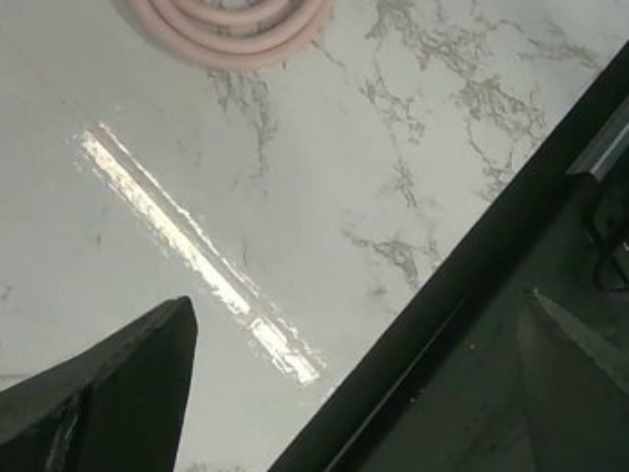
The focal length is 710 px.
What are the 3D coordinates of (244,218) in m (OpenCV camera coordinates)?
(-0.030, -0.007, 0.308)

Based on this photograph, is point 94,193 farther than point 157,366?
Yes

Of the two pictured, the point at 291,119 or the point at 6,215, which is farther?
the point at 291,119

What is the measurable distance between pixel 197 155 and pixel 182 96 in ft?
0.082

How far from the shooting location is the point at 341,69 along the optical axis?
329 mm

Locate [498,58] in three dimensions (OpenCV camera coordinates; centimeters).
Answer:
(9.9, -9.6, 37.5)

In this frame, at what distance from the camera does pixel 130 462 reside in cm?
11.1

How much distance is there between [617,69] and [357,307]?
235mm

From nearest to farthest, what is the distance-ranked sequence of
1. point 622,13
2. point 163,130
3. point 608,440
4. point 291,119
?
point 608,440
point 163,130
point 291,119
point 622,13

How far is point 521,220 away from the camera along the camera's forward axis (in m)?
0.396

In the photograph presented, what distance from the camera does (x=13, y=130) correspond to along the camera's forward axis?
26.4cm

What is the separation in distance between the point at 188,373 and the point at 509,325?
271 millimetres

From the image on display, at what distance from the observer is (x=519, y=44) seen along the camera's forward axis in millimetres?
382

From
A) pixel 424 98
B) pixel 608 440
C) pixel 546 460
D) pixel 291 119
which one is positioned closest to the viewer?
pixel 608 440

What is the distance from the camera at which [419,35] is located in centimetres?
34.9

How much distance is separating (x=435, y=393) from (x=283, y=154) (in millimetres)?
145

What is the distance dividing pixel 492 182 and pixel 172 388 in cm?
27.6

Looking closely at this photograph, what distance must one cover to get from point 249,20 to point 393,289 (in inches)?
5.62

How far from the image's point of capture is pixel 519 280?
0.385 metres

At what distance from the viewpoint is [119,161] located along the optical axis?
283 mm

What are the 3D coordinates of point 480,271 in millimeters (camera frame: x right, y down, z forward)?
(91, 19, 382)

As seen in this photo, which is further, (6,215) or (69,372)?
(6,215)

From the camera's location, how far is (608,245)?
406mm
